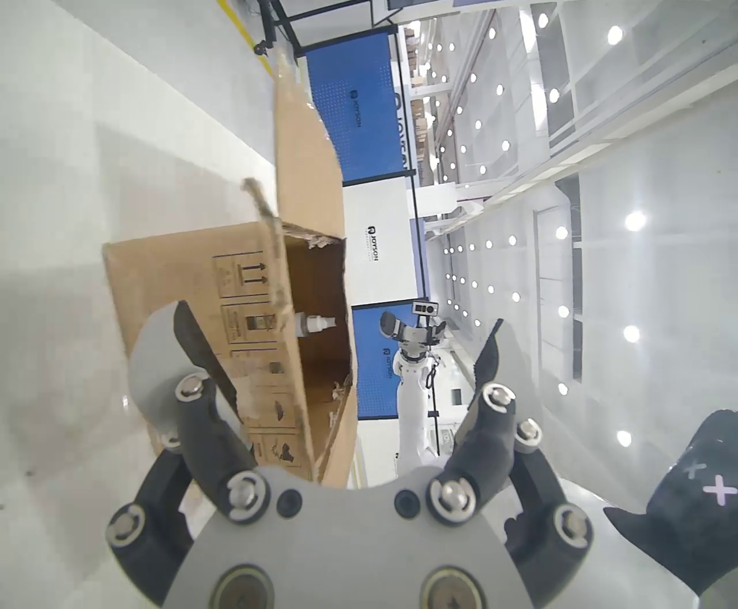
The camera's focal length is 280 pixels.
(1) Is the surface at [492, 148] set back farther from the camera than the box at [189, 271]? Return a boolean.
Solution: true
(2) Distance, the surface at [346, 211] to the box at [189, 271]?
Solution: 312 cm
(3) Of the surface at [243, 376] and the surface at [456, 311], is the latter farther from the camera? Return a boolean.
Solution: true
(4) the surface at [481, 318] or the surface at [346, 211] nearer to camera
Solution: the surface at [346, 211]
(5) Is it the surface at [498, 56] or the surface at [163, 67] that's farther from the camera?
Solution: the surface at [498, 56]
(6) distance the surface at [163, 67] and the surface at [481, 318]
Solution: 712 cm
